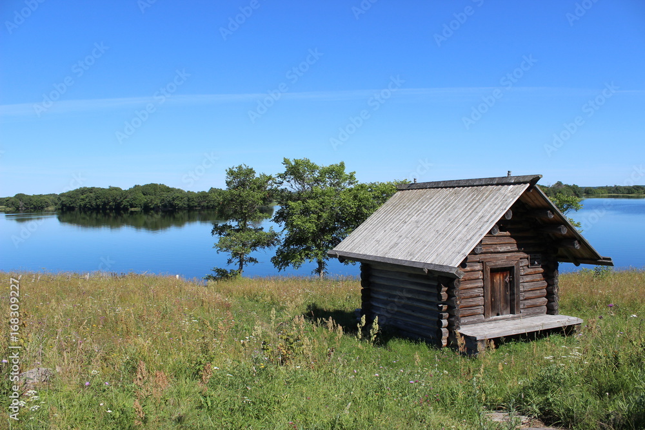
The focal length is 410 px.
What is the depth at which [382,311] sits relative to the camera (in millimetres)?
11875

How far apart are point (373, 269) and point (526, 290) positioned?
4.22 m

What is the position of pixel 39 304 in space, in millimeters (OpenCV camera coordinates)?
(-7079, 2239, 10219)

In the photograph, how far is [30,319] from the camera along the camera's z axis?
25.3 feet

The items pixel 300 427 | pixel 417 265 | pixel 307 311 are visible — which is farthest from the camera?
pixel 307 311

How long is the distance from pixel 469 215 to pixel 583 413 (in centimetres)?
606

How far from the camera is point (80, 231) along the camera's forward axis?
7000cm

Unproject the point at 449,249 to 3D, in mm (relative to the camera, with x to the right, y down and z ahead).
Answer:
(2979, 799, 9570)

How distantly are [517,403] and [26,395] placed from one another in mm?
6377

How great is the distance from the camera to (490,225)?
9617 mm

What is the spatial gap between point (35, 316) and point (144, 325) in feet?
6.80

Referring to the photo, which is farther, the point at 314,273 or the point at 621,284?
the point at 314,273

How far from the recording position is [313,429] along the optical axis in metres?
4.66

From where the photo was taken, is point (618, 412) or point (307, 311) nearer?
point (618, 412)

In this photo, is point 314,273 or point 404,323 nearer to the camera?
point 404,323

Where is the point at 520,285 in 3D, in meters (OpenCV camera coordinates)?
(5.42, 1.92, 11.19)

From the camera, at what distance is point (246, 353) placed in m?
7.02

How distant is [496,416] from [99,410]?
499cm

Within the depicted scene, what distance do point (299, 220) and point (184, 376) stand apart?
1709cm

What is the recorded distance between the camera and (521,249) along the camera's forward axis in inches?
440

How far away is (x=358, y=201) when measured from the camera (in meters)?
23.9

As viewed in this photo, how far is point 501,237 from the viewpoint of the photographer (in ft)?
35.5

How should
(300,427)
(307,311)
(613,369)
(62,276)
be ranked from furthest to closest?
(62,276) → (307,311) → (613,369) → (300,427)
